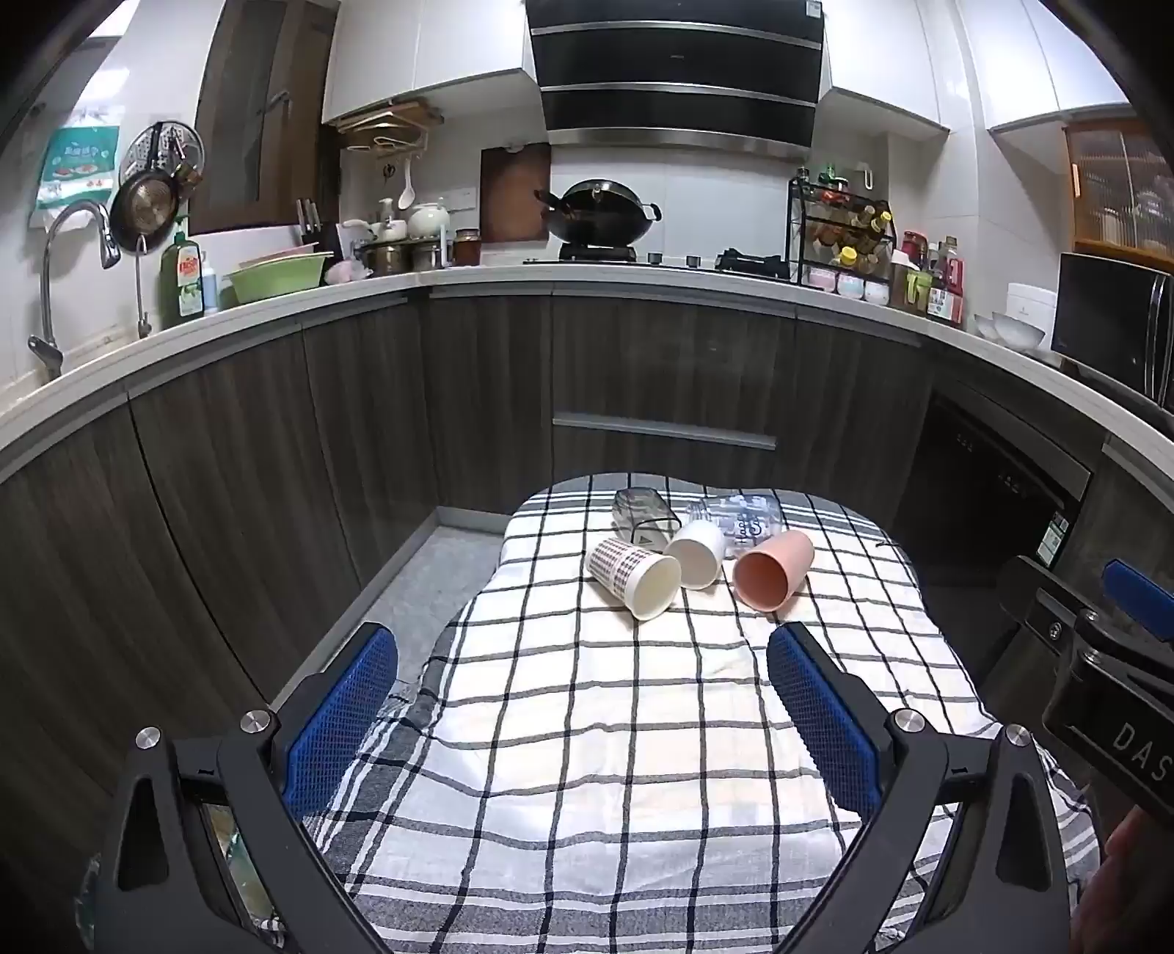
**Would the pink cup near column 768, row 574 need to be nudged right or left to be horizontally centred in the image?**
left

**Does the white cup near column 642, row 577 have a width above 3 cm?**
yes

